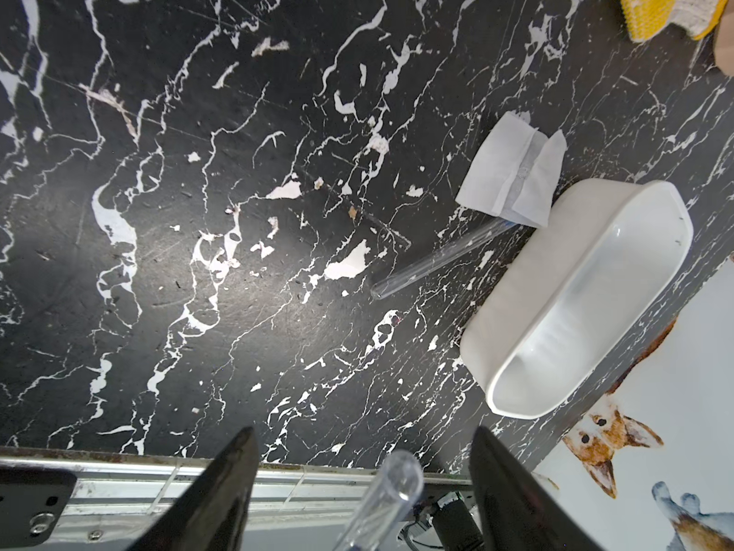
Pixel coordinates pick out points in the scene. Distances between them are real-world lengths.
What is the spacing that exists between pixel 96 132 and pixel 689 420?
2.962 ft

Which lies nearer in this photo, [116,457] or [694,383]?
[116,457]

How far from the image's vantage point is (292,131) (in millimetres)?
188

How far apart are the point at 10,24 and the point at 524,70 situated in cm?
29.1

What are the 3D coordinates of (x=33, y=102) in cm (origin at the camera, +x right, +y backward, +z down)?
(-15.5, -14.1, -7.6)

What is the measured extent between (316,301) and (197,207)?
0.353 feet

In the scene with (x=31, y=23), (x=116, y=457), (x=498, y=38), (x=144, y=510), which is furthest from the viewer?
(x=144, y=510)

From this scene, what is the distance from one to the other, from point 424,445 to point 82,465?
0.363 m

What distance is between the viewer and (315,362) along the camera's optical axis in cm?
28.2

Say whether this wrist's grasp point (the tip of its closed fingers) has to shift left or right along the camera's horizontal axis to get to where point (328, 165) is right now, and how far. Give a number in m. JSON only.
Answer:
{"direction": "left", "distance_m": 0.026}

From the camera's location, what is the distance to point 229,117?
0.172 meters

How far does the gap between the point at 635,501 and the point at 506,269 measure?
60.0 cm

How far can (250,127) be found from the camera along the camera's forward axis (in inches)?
7.02

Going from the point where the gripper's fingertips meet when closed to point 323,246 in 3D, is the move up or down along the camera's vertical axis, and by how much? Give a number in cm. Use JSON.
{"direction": "up", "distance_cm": 6.9}

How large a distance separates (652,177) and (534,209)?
201 mm

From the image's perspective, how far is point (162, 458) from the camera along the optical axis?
0.268 metres

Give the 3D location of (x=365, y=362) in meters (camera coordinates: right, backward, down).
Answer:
(-0.002, -0.308, 0.080)

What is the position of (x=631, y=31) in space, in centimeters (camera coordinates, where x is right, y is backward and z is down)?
(21.0, -24.1, -18.1)

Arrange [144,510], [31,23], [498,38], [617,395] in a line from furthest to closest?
[617,395], [144,510], [498,38], [31,23]

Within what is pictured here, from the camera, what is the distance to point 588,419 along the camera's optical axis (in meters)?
0.677

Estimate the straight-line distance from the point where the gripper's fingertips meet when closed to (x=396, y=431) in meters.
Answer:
0.320

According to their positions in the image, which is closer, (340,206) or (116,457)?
(340,206)

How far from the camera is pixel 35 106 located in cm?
14.2

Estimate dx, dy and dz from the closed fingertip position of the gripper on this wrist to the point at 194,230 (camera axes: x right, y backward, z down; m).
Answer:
(-0.108, -0.096, -0.075)

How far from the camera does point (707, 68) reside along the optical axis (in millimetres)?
301

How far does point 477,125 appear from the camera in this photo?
23.4 cm

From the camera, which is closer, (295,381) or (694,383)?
(295,381)
